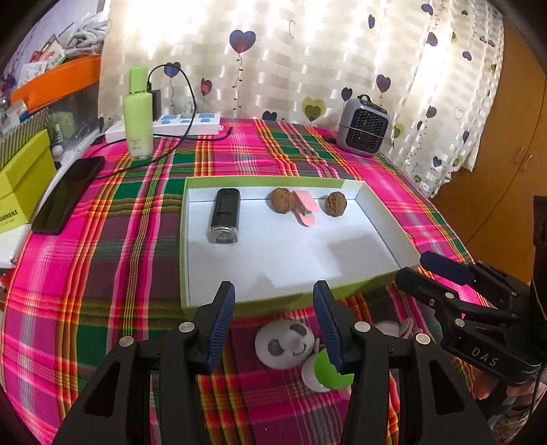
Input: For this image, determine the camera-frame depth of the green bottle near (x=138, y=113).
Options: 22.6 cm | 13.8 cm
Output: 22.6 cm
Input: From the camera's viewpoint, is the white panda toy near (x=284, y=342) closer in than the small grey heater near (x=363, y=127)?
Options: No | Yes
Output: Yes
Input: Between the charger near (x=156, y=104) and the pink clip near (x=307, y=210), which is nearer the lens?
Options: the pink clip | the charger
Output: the pink clip
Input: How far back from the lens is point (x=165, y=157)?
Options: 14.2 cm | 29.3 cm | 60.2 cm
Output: 29.3 cm
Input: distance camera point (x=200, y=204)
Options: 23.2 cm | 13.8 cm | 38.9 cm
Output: 23.2 cm
